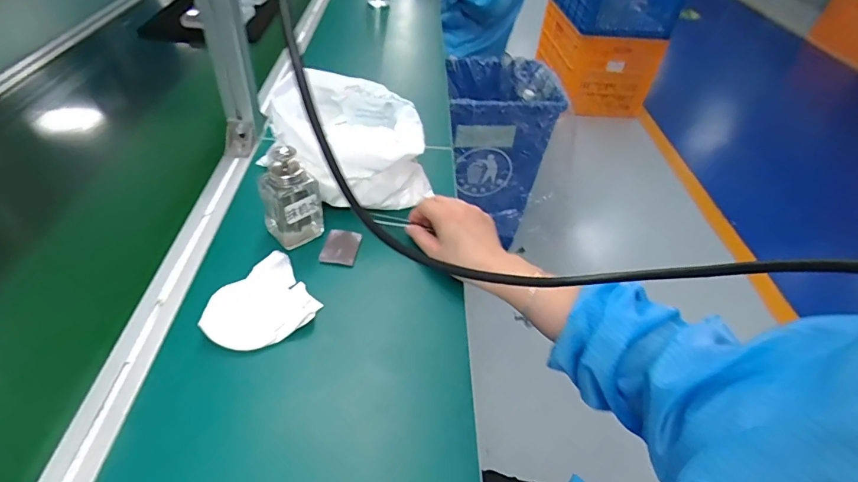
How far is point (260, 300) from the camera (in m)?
0.464
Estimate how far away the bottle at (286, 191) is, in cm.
53.4
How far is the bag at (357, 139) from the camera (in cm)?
60.6
